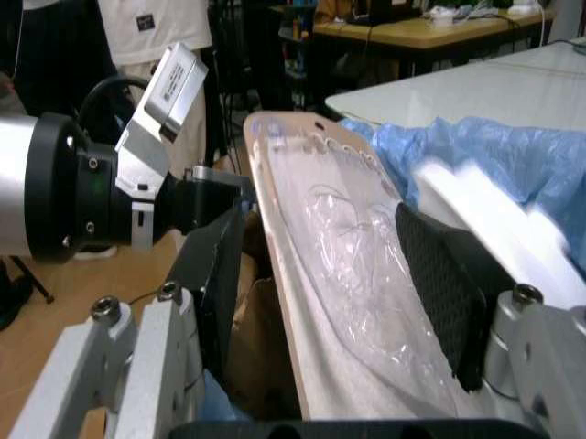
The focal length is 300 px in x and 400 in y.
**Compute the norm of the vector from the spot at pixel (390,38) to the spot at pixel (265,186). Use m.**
1.31 meters.

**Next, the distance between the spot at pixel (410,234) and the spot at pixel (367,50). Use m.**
1.51 meters.

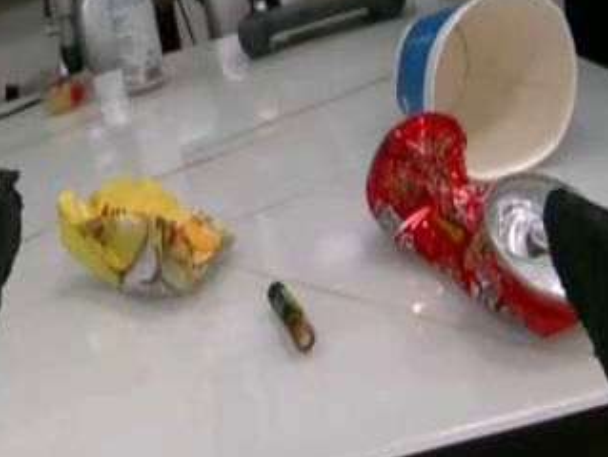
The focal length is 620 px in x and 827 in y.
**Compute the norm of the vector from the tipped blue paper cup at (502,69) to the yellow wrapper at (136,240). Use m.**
0.22 meters.

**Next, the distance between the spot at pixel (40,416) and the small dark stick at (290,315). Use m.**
0.12 meters.

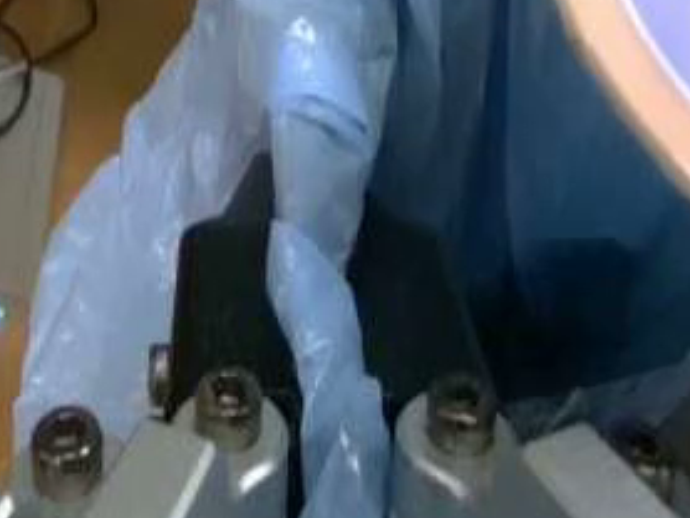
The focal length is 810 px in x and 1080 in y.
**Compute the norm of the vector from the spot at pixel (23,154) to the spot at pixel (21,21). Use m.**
0.19 meters.

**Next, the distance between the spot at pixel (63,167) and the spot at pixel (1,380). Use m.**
0.23 meters.

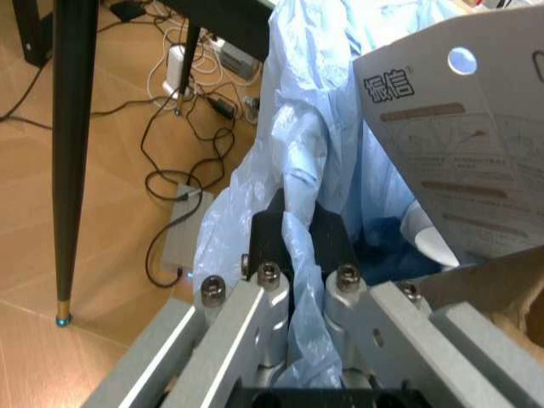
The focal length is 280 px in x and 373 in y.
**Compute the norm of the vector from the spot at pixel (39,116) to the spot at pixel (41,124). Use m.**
0.03 meters.

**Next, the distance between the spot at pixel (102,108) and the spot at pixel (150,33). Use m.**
0.52 meters.

